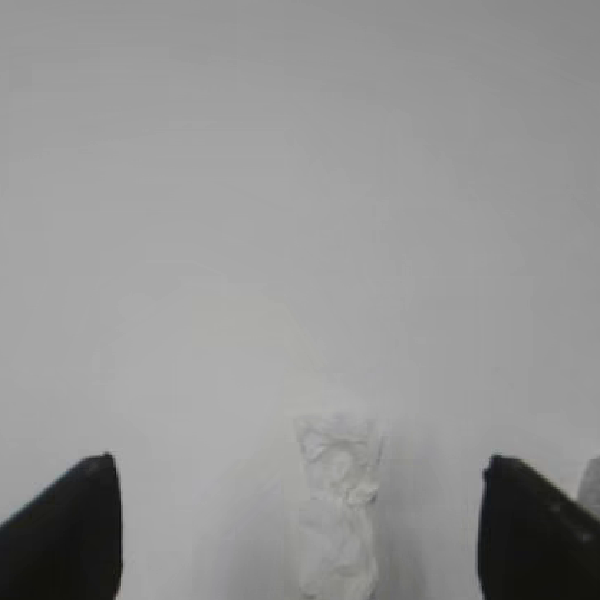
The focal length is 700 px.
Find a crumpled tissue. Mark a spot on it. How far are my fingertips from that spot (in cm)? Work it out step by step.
Where the fingertips would meet: at (301, 515), depth ~ 12.0 cm
Crumpled tissue: at (339, 523), depth ~ 33.7 cm
Ahead = object depth - fingertip depth = 33.7 - 12.0 = 21.7 cm
Right of the fingertips ~ 2.2 cm
Down from the fingertips ~ 6.3 cm
Straight-line distance = sqrt(ahead**2 + right**2 + down**2) = sqrt(21.7**2 + 2.2**2 + 6.3**2) = 22.7 cm
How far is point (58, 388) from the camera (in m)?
0.376
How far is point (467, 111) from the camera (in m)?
0.431
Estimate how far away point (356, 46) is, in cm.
44.3
